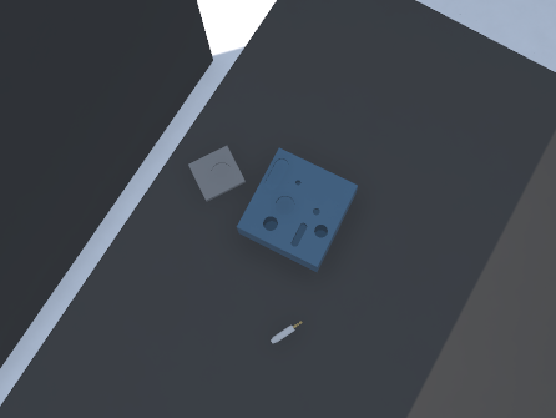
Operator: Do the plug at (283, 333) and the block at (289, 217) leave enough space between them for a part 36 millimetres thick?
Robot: Yes
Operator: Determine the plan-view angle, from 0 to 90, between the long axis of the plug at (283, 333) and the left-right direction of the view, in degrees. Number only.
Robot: 32
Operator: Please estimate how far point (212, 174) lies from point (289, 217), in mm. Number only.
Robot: 140
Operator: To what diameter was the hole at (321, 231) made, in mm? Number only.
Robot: 18
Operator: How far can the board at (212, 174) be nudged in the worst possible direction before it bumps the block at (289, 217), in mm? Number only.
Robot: 27
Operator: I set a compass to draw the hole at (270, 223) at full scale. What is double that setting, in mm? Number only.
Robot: 20
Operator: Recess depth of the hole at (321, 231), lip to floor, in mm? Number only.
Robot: 36
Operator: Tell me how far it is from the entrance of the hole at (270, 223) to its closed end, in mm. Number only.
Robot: 29
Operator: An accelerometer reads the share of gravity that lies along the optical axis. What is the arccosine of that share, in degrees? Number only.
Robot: 14
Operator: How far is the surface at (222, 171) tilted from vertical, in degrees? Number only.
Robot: 88
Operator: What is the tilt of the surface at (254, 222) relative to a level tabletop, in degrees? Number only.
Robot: 0
